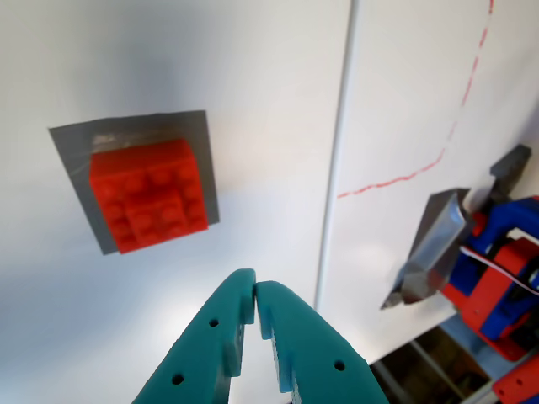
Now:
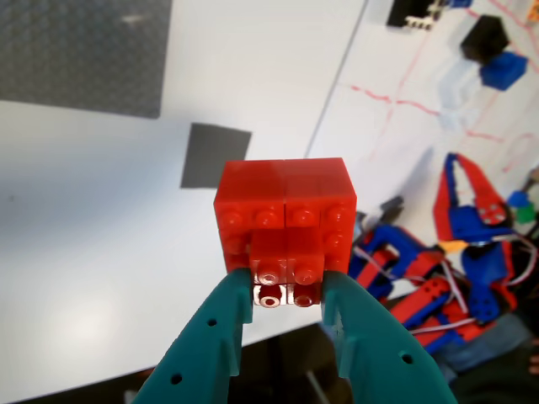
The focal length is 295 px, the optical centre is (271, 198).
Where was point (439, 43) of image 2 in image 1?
out of view
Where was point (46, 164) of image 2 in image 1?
out of view
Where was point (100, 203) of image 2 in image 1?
out of view
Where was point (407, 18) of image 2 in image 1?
out of view
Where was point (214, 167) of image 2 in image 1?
hidden
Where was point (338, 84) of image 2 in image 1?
out of view
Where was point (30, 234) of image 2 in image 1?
out of view
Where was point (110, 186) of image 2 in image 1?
out of view
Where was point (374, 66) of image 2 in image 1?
out of view
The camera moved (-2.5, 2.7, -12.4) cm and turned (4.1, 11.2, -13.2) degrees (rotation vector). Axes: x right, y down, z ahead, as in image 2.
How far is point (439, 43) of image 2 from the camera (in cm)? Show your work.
In image 1: out of view, so can't triangulate
Depth by eye ≈ 24.8 cm
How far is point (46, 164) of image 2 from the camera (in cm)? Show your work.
In image 1: out of view, so can't triangulate
Depth by eye ≈ 18.0 cm
